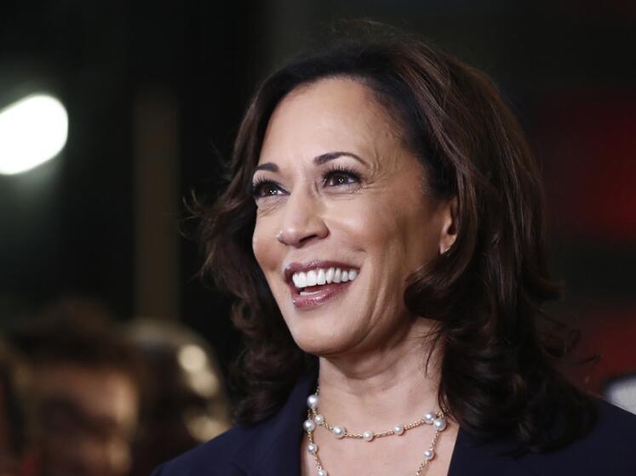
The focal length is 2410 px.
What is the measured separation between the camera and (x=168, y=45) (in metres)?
12.2

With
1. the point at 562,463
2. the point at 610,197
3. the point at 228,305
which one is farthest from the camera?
the point at 228,305

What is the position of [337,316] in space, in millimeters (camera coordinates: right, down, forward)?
(34, 136, 4145)

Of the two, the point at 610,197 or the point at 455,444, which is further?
the point at 610,197

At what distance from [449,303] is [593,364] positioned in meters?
0.51

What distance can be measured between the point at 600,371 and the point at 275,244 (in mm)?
5418

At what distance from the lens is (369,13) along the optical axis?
995 cm

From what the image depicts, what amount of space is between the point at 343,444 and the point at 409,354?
0.66ft

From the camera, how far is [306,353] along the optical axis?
4.80 meters

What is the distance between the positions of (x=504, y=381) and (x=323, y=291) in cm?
36

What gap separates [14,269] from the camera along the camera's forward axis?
41.2 ft

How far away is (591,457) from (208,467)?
2.55 feet

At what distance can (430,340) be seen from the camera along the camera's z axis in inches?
171

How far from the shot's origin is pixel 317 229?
412 centimetres

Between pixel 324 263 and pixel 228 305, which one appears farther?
pixel 228 305

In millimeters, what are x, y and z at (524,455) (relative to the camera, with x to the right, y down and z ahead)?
(356, 374, 4145)

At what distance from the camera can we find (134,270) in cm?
1237

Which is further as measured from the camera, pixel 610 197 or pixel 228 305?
pixel 228 305

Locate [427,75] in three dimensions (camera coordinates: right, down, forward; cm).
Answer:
(20, -30, 438)

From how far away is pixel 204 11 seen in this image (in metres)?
12.1

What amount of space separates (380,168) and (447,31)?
5.55 m

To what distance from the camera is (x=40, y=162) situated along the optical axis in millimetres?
12632

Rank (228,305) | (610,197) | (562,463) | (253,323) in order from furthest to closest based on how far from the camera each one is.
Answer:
(228,305) > (610,197) > (253,323) > (562,463)
